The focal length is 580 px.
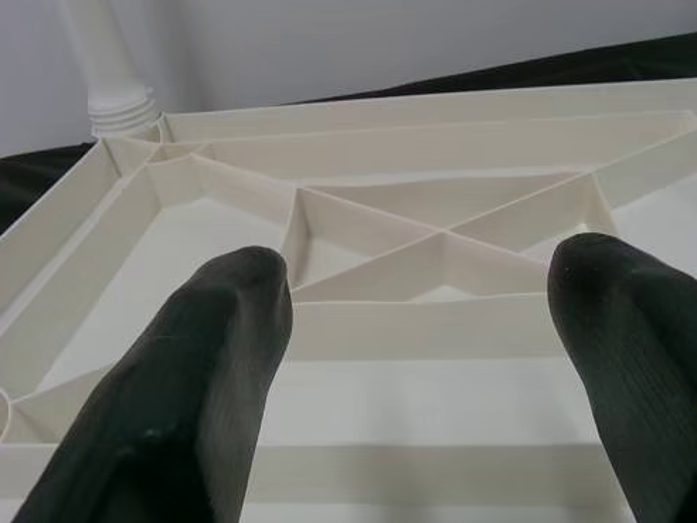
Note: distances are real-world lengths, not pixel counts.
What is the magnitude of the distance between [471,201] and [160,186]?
0.667 ft

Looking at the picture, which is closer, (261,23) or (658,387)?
(658,387)

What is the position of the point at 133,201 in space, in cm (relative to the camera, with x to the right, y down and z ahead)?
(-13.3, -3.7, 36.2)

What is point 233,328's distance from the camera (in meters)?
0.07

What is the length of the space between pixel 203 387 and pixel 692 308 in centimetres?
5.8

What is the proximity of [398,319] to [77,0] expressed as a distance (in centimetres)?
30.5

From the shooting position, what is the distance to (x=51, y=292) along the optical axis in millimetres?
286

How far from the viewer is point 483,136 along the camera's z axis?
15.00 inches

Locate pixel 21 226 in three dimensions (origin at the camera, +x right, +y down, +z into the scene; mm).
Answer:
(-173, -19, 313)

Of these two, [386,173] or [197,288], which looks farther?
[386,173]

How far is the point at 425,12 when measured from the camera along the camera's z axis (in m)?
0.56

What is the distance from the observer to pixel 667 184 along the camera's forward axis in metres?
0.34

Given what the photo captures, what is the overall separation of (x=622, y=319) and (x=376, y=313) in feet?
0.55

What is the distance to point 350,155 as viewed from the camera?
15.49 inches

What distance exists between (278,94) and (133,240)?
29.7 centimetres

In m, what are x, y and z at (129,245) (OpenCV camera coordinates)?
(-0.126, -0.009, 0.339)

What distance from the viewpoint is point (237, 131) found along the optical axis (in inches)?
16.90

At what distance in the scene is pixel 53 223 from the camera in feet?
1.08

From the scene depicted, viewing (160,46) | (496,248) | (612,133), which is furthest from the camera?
(160,46)

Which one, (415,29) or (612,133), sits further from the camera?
(415,29)

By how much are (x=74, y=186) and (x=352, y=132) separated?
178mm

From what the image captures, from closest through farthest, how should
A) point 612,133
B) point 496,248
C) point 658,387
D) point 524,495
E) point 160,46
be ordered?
point 658,387 → point 524,495 → point 496,248 → point 612,133 → point 160,46

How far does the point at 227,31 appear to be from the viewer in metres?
0.55
